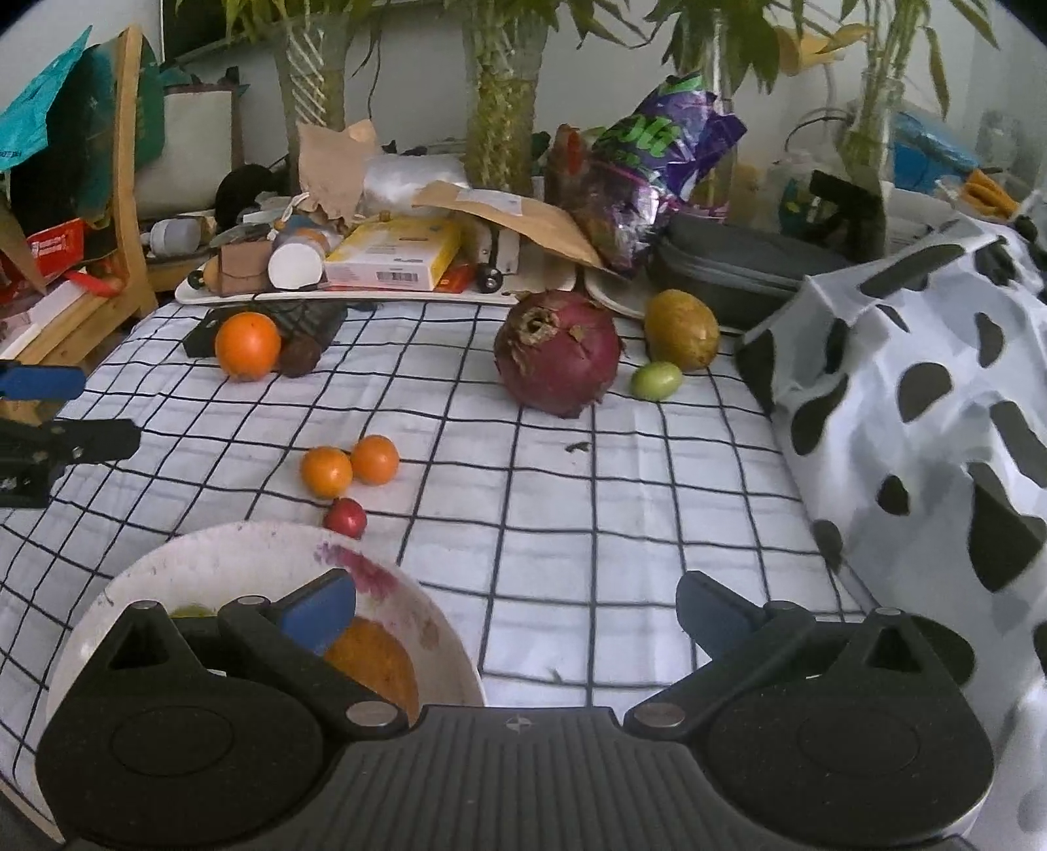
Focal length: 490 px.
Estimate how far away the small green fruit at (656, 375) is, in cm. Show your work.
Real span ≈ 2.8 cm
Endpoints: (656, 361), (656, 402)
Span in the image = 402 − 361 = 41 px
Distance from the camera = focal length × real span / span in the image = 490 × 2.8 / 41 = 33.5 cm
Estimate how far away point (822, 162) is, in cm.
42.9
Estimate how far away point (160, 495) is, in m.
0.25
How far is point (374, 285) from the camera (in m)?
0.42
